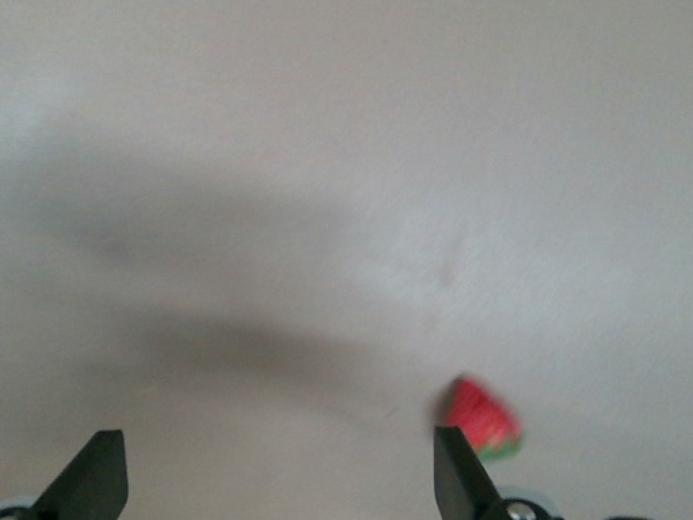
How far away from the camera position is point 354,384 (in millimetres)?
249

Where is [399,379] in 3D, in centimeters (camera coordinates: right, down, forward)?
(2.4, 5.6, 25.0)

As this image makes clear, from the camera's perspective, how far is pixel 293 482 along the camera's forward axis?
0.25 metres

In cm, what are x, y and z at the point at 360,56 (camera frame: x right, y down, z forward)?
(0.6, -9.4, 24.1)

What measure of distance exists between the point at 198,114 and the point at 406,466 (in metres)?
0.19

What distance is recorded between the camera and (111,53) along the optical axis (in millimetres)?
233

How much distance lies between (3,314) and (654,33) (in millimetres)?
333

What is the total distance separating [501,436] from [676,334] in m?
0.10

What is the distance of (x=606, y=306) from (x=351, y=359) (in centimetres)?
12.3

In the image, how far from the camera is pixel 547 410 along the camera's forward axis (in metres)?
0.26

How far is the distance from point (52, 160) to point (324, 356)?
0.512ft

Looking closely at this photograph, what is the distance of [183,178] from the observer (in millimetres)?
238

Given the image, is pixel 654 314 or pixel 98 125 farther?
pixel 654 314

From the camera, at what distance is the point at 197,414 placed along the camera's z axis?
0.24 metres

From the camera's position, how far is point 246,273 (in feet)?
0.80

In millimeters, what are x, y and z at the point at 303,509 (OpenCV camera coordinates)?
(-21, 118, 249)

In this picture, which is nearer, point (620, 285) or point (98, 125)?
point (98, 125)

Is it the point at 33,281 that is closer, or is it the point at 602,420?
the point at 33,281

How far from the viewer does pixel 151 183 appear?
0.24m

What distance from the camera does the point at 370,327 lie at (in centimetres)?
24.8

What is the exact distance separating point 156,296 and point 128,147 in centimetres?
7.0
